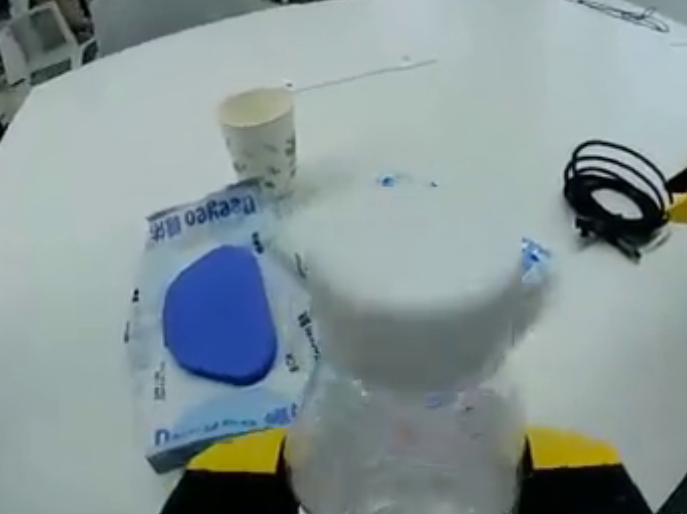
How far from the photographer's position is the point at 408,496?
0.07 metres

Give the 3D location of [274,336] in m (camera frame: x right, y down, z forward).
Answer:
(-0.043, 0.048, 0.254)

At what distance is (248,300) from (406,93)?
14.32 inches

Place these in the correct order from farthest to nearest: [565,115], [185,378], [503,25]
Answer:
[503,25], [565,115], [185,378]

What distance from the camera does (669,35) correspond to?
946 millimetres

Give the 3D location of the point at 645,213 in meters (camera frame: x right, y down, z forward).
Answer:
(0.275, -0.039, 0.316)

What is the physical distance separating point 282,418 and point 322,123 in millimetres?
341

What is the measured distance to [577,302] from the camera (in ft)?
0.85

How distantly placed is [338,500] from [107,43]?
1.21 meters

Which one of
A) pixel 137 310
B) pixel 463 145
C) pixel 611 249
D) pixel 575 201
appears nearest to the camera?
pixel 137 310

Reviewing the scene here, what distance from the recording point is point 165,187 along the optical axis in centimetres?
39.3

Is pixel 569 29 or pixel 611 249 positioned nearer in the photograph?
pixel 611 249

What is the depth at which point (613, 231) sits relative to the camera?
29.1cm

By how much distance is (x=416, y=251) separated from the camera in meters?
0.06

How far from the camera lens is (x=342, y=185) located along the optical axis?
0.37 meters

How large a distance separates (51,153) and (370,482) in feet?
2.07

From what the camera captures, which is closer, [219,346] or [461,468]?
[461,468]

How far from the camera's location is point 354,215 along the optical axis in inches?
2.51

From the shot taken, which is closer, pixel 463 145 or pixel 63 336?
pixel 63 336

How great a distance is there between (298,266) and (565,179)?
24.3 cm

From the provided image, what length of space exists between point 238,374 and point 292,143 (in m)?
0.19

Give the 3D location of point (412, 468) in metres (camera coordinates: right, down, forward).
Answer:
(0.012, 0.039, 0.070)

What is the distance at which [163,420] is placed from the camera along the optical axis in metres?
0.21
